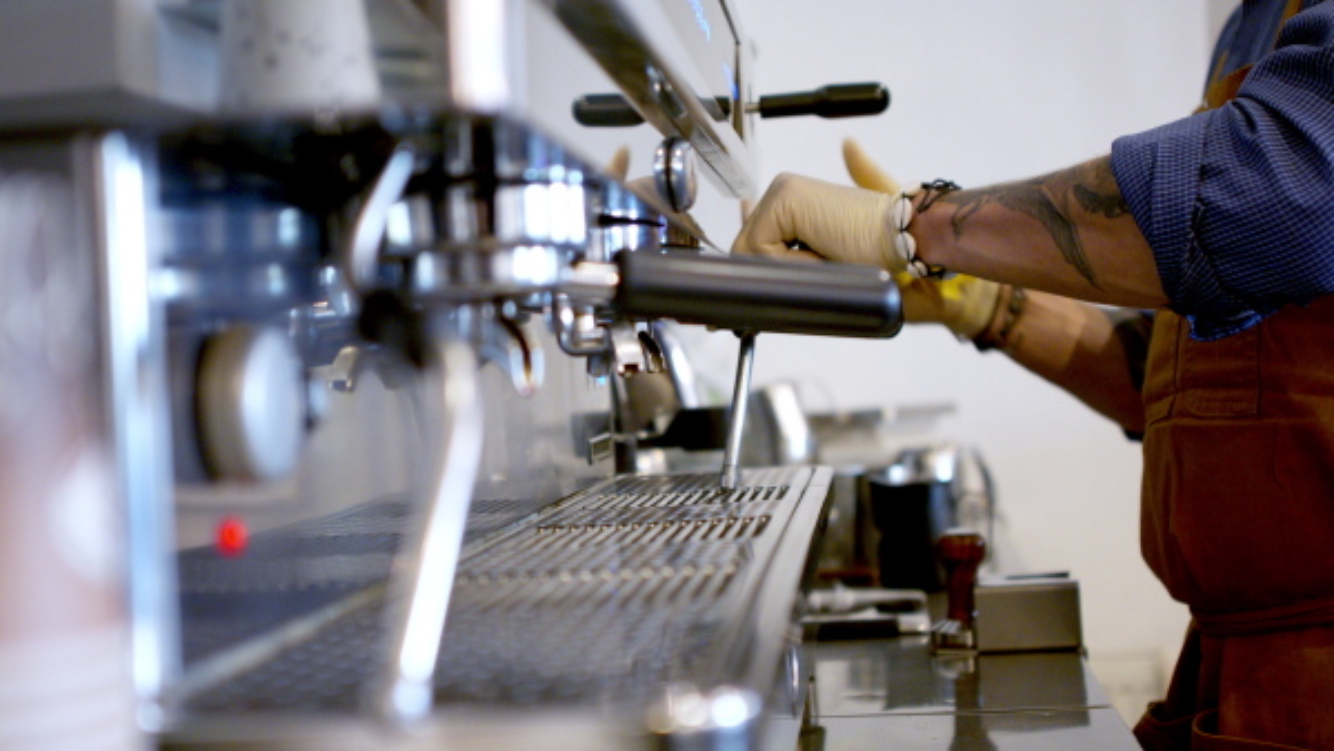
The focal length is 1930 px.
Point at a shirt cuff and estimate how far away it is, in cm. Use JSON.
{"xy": [1172, 221], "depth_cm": 119.3}
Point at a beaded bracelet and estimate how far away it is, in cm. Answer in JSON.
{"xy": [906, 221], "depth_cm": 131.4}
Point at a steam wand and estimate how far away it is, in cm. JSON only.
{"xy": [739, 412], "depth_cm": 121.9}
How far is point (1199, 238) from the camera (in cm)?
119.1
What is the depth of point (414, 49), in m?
0.809
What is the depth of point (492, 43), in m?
0.809
